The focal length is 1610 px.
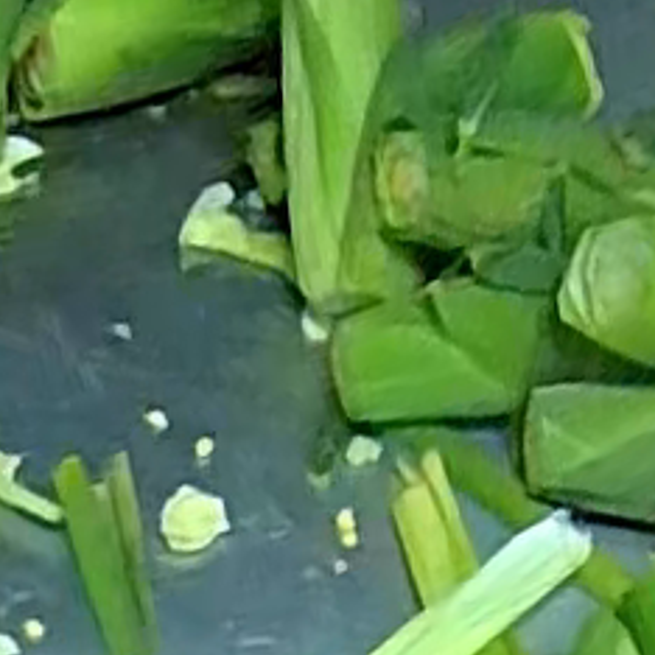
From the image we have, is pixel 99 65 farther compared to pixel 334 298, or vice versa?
pixel 99 65

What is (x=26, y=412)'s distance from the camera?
79.9 cm

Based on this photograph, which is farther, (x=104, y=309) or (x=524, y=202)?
(x=104, y=309)

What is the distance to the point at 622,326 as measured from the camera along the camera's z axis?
2.403ft

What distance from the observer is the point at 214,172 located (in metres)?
0.83

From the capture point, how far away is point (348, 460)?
2.516 feet

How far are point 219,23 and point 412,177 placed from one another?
0.591 ft

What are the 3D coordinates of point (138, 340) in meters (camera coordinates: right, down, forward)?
(-0.096, 0.006, 0.818)

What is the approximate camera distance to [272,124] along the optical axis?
811 mm

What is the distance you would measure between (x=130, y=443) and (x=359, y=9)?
0.838 ft

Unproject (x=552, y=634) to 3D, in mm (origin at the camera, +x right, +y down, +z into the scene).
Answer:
(101, 137, 721)

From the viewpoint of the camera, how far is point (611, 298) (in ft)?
2.39

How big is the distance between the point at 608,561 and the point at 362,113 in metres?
0.24

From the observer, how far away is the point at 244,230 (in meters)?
0.82

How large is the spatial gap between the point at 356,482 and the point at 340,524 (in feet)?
0.07

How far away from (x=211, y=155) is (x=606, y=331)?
0.758 ft

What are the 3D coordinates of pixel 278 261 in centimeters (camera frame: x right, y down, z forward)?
(-2.5, -3.3, 81.7)

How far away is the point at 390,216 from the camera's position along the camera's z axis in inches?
30.34

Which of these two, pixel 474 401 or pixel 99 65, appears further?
pixel 99 65

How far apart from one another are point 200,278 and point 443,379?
0.470ft

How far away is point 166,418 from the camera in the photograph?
0.79 meters
